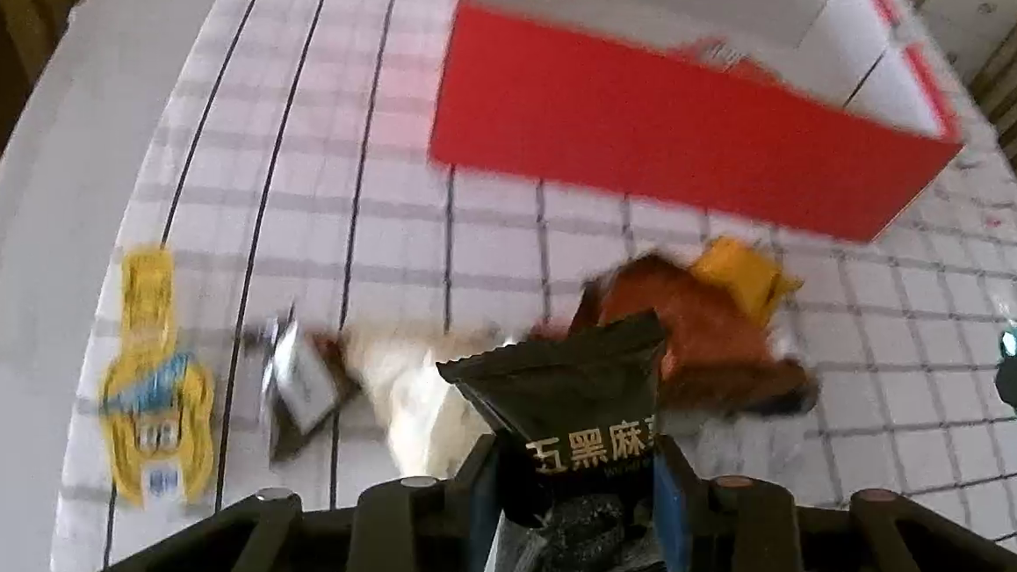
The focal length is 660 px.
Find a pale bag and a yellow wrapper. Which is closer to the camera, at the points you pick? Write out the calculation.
Pale bag: pixel (415, 401), depth ≈ 22.7 cm
Yellow wrapper: pixel (746, 271), depth ≈ 33.2 cm
Comparison: 22.7 < 33.2
Closer: pale bag
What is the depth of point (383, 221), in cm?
31.1
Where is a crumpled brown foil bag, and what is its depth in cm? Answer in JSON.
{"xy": [696, 342], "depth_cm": 25.9}
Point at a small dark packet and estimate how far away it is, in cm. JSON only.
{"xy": [297, 385], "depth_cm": 22.3}
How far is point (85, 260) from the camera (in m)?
0.25
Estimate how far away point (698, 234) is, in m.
0.36
